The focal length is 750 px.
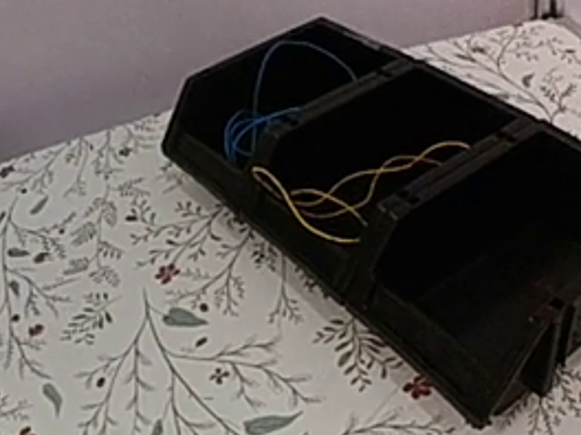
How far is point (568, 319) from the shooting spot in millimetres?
372

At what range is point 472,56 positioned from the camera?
72.3 centimetres

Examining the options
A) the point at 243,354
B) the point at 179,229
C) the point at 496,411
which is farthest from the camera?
the point at 179,229

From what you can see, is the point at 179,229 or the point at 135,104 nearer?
the point at 179,229

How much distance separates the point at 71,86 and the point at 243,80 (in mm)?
226

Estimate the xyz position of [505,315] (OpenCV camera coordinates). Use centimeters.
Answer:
(13.7, 6.0, 46.2)

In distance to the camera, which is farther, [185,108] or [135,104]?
[135,104]

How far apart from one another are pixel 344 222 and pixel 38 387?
0.244 metres

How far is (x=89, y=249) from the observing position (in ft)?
1.898

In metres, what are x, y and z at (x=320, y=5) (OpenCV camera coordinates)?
(0.034, -0.222, 0.768)

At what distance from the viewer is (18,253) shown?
1.934 ft

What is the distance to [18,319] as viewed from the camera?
0.529 m

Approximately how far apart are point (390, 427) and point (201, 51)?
1.569ft

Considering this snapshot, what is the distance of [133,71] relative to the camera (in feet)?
2.484

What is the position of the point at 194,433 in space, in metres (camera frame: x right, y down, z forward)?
(-0.056, 0.128, 0.430)

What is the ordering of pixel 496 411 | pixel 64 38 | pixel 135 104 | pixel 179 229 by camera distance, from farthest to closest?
pixel 135 104, pixel 64 38, pixel 179 229, pixel 496 411

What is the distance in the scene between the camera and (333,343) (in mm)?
469

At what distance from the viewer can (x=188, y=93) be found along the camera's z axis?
601 millimetres

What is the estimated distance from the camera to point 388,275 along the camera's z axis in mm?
450

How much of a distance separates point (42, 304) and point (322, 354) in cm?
21.9

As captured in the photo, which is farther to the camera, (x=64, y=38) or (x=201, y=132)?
(x=64, y=38)

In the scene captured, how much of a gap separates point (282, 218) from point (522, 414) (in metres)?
0.202

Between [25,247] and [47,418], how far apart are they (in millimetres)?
188
